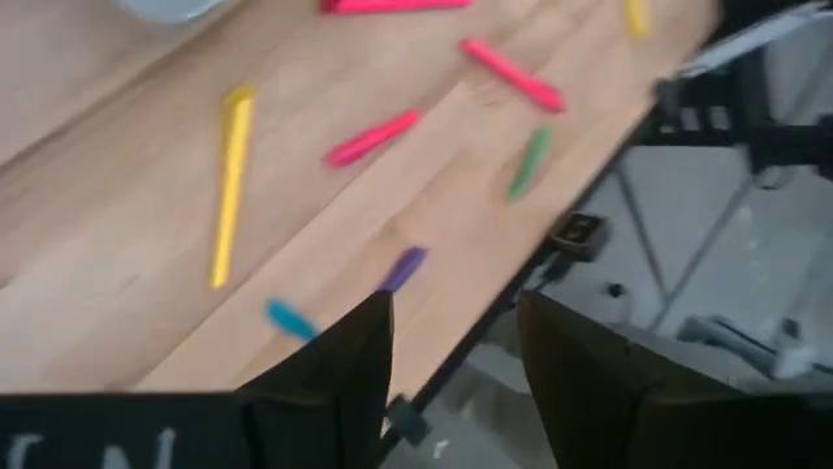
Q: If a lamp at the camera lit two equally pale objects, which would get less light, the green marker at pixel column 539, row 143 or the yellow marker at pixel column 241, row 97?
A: the green marker
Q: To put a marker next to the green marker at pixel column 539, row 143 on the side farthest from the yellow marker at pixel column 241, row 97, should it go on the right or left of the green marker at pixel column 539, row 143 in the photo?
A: right
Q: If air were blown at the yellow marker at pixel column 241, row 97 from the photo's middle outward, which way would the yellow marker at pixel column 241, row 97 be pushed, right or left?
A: left
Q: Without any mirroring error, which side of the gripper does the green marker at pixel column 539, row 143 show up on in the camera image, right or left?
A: right
